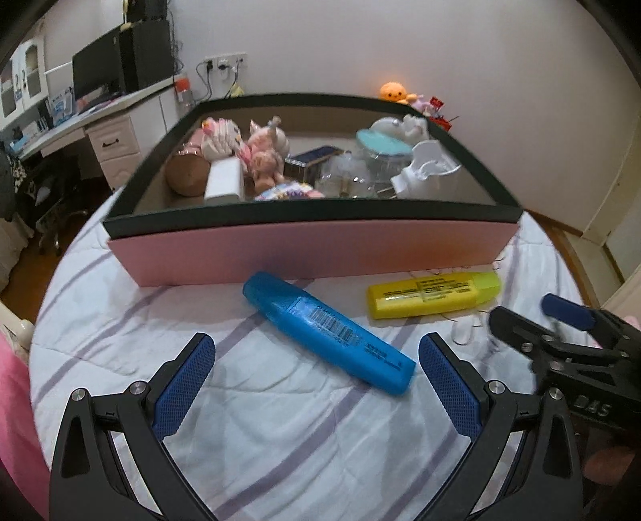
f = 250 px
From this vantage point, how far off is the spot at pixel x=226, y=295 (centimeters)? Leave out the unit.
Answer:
13.9
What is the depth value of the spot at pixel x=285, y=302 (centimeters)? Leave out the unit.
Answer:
12.6
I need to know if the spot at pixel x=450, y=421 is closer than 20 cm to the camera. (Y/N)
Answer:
Y
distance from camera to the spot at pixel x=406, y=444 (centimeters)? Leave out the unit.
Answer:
9.2
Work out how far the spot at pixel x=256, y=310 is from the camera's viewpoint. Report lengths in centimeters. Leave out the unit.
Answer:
13.5
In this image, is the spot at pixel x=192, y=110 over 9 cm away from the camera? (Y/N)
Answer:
Y
